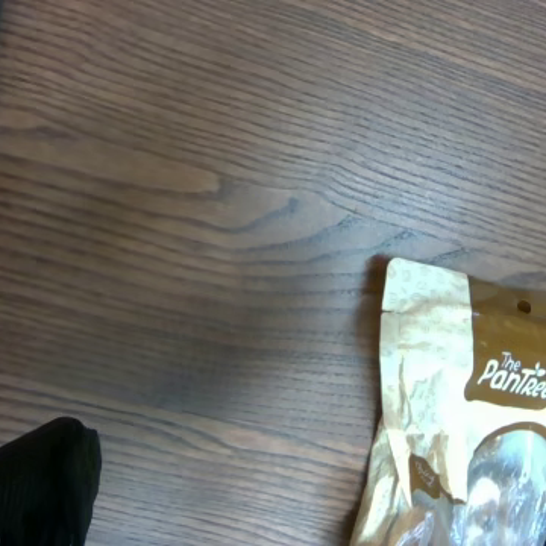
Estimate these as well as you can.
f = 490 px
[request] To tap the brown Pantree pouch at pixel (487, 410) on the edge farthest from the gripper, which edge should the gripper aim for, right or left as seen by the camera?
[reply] right
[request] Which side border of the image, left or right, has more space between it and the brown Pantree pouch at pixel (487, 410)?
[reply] left
